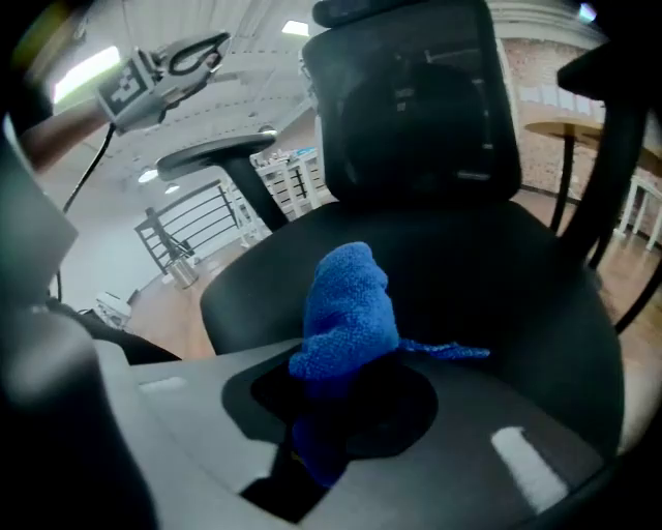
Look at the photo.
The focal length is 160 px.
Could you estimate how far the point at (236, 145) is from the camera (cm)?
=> 21.0
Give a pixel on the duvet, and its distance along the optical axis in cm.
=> No duvet visible
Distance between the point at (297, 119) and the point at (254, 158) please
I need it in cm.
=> 364.5
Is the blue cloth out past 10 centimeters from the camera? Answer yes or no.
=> No
